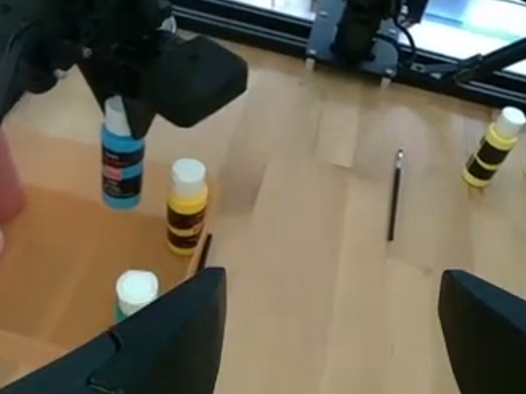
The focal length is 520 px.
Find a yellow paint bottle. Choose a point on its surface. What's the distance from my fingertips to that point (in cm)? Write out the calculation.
Where the fingertips would meet: pixel (331, 291), depth ≈ 11.0 cm
Yellow paint bottle: pixel (497, 141), depth ≈ 56.5 cm
Forward = object depth - fingertip depth = 56.5 - 11.0 = 45.5 cm
Right of the fingertips ≈ 22.3 cm
Down from the fingertips ≈ -8.3 cm
Total distance = √(forward² + right² + down²) = √(45.5² + 22.3² + (-8.3)²) = 51.3 cm
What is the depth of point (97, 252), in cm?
47.1
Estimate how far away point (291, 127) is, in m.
0.627
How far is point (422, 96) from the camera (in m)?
0.714
